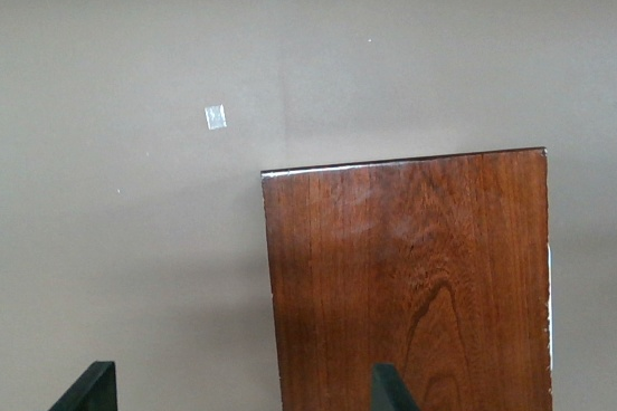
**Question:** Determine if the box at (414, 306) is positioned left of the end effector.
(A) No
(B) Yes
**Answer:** (A) No

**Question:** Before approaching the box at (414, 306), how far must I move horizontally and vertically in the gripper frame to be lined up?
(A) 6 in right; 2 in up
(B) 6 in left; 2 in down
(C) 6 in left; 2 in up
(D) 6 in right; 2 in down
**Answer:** (D) 6 in right; 2 in down

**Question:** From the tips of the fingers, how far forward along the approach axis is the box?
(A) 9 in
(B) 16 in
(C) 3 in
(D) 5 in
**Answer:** (A) 9 in

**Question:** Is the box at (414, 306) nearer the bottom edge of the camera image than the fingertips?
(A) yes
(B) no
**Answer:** (B) no

